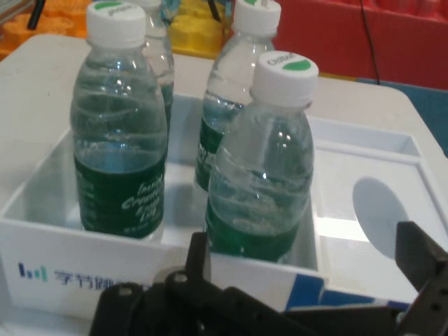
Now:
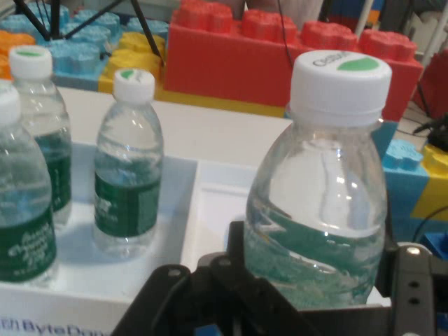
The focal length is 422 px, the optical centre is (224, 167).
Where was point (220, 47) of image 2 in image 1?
[291, 9]
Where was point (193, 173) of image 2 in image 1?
hidden
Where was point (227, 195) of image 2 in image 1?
[346, 153]
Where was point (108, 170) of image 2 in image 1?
[222, 116]
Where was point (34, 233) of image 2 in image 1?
[150, 184]
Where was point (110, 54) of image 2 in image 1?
[171, 20]
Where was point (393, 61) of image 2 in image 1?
out of view
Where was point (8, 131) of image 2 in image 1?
[132, 57]
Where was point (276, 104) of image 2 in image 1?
[347, 72]
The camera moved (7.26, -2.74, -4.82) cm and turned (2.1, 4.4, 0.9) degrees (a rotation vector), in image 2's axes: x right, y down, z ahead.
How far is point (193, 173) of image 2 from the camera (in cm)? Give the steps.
Same point in image 1: hidden, so can't triangulate
Depth by eye ≈ 45.5 cm
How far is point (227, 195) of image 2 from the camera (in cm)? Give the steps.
Same point in image 1: (346, 153)
Lens distortion: small
With the camera's turn undone = (346, 153) rotated by (-2.1, -4.4, -0.9) degrees = (311, 167)
Disparity in x = 311 − 227 = 84 px
Pixels from centre = 311 − 224 = 87 px
Depth = (focal length × move right − pixels from centre × move ahead) ÷ disparity = (422 × 7.26 − 87 × (-4.82)) ÷ 84 = (3063.72 − (-419.34)) ÷ 84 = 3483.06 ÷ 84 = 41.5 cm
